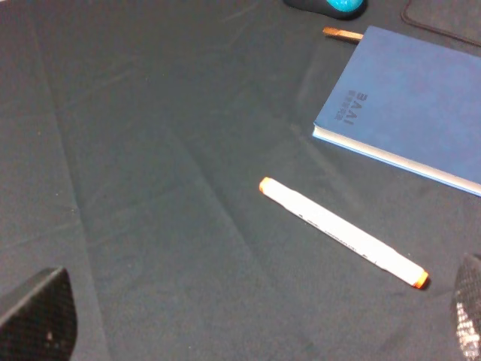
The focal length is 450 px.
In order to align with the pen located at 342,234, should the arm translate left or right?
It's right for the pen located at 342,234.

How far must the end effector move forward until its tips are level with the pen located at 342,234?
0.230 meters.

